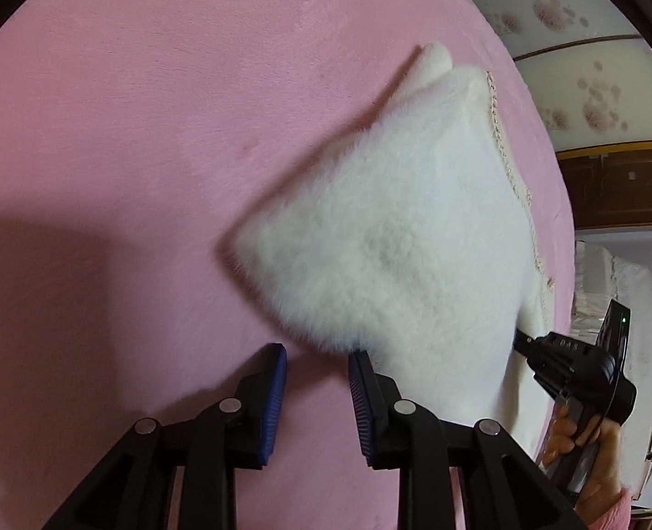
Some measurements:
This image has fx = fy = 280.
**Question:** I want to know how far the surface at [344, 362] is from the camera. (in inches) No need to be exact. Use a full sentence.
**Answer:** From the lens, the surface at [344, 362] is about 4 in away.

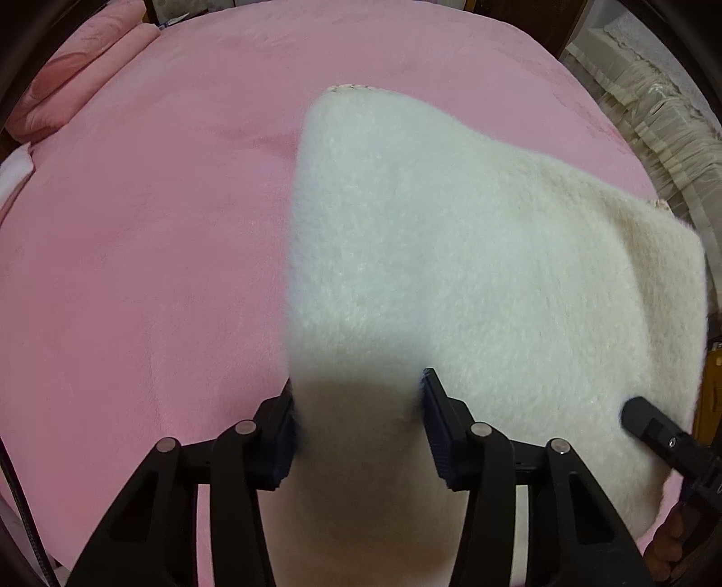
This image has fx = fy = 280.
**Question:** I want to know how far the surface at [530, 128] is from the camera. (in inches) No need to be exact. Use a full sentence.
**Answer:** From the lens, the surface at [530, 128] is about 11 in away.

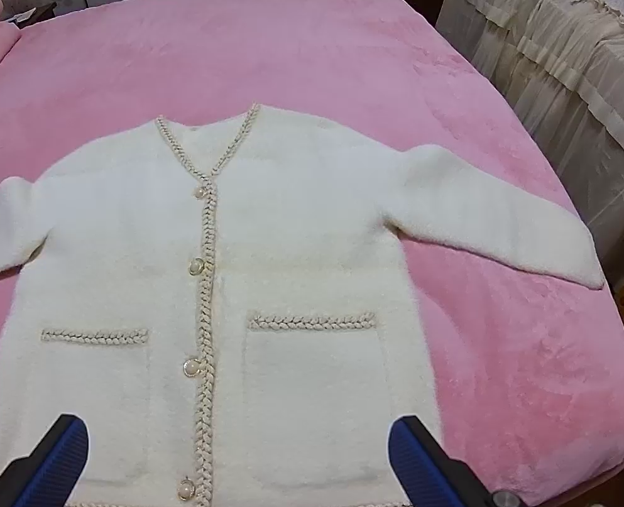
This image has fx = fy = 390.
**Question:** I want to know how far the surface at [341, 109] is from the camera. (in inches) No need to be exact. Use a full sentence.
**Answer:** From the lens, the surface at [341, 109] is about 26 in away.

